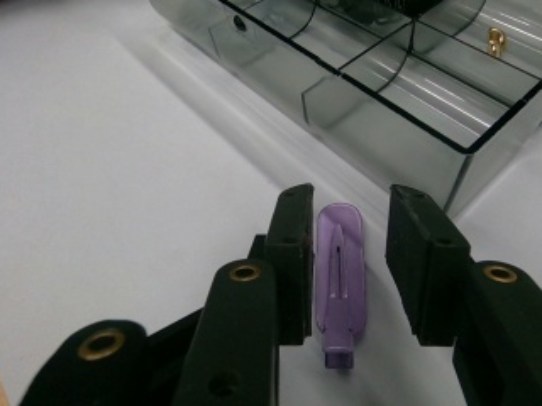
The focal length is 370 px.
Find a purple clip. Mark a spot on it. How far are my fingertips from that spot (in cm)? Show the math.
Where the fingertips would meet: at (350, 224), depth ≈ 11.2 cm
Purple clip: at (341, 298), depth ≈ 10.8 cm
Forward = object depth − fingertip depth = 10.8 − 11.2 = -0.4 cm
Right of the fingertips ≈ -0.3 cm
Down from the fingertips ≈ 2.2 cm
Total distance = √(forward² + right² + down²) = √((-0.4)² + (-0.3)² + 2.2²) = 2.3 cm
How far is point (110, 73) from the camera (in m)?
0.183
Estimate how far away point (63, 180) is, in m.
0.148
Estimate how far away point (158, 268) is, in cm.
12.4
